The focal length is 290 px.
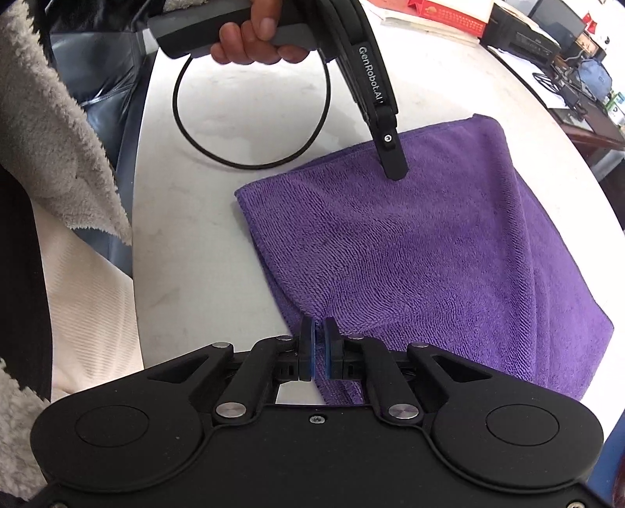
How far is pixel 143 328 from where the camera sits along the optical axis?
7.16 inches

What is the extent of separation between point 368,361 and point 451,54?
667 millimetres

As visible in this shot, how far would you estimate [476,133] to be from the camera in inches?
12.44

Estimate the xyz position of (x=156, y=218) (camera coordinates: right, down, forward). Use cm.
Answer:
(-13.3, -3.4, 21.8)

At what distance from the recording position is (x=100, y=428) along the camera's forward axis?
0.041 meters

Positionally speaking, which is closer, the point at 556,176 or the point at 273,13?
the point at 273,13

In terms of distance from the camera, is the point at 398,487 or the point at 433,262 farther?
the point at 433,262

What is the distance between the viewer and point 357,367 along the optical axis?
0.302 feet

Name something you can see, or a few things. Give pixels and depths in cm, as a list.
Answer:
- table [195,254]: 21.1 cm

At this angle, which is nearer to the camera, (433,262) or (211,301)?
(211,301)

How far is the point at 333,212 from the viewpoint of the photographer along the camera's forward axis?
23.9cm

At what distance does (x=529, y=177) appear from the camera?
0.331m

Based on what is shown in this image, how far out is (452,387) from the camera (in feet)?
0.205

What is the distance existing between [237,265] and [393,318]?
0.400ft

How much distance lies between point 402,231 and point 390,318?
7.6 cm

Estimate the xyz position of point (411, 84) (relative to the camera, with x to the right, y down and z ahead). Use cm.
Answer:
(14.0, -25.8, 36.3)

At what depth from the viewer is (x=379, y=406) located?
0.058 m

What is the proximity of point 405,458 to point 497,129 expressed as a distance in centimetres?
41.0
